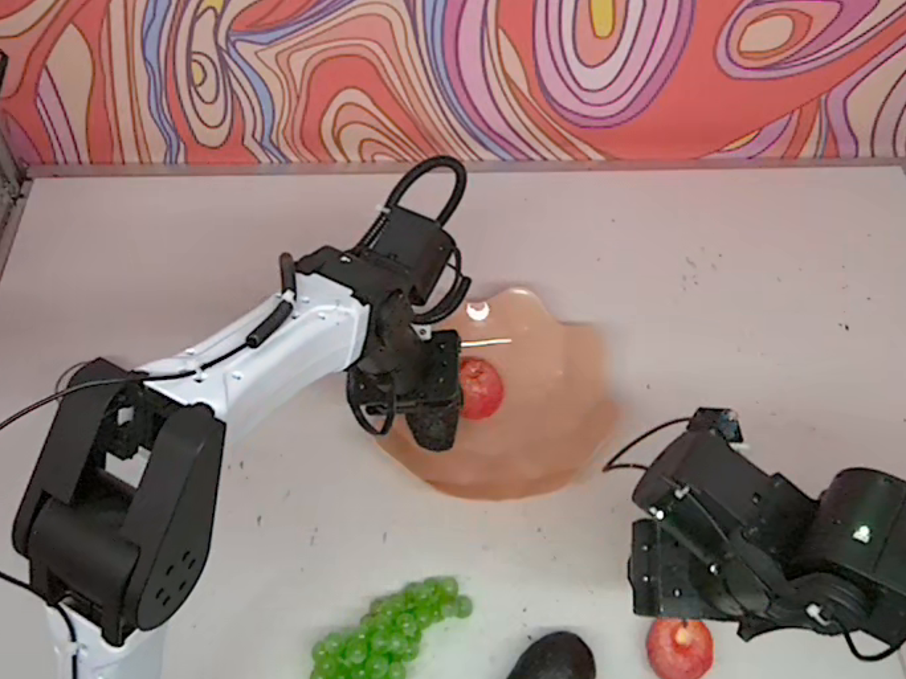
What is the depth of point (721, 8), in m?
1.120
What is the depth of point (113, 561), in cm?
51.2
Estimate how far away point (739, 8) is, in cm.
112.2
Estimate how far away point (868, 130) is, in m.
1.266
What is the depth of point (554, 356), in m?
1.023
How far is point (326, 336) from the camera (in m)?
0.648
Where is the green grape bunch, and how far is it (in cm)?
(355, 670), 79.8 cm
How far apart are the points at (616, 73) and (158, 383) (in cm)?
79.9
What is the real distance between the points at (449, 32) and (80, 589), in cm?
78.6
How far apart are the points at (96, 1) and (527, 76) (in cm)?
50.6
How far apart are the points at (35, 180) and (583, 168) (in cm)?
70.9
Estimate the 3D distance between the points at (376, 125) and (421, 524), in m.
0.527
